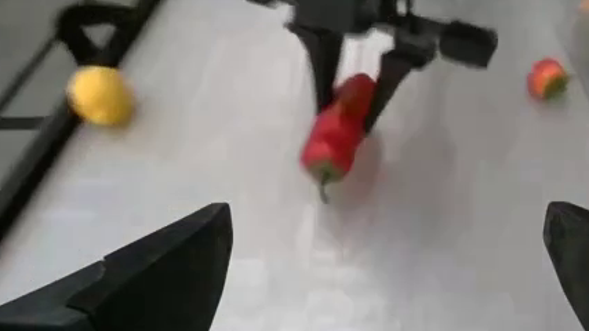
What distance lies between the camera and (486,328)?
0.27 meters

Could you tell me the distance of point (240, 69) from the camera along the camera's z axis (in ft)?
1.58

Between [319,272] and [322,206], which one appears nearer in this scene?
[319,272]

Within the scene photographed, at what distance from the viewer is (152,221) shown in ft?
1.25

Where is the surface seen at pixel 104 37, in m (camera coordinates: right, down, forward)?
(-0.223, -0.152, 0.551)

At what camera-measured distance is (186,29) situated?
1.806 feet

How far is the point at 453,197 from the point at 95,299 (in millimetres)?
306

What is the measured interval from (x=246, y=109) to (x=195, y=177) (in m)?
0.09

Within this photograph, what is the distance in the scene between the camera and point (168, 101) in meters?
0.47

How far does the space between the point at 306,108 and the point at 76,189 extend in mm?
216

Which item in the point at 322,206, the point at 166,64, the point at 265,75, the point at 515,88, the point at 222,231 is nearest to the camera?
the point at 222,231

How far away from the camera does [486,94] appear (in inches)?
15.40

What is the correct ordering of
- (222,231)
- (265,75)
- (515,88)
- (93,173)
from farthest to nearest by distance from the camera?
(265,75) → (93,173) → (515,88) → (222,231)

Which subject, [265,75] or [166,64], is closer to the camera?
[265,75]

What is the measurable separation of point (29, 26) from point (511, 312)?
2.77m

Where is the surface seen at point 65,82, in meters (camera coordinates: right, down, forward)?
(-1.000, -0.371, 2.077)

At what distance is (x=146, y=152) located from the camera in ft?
1.41

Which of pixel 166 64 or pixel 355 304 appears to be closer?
pixel 355 304

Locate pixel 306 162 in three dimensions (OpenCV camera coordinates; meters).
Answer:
(0.010, -0.003, 0.333)

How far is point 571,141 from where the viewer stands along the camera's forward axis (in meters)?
0.34

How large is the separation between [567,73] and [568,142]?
0.284ft

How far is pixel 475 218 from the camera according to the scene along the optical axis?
318 mm

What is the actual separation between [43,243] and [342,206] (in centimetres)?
24.4
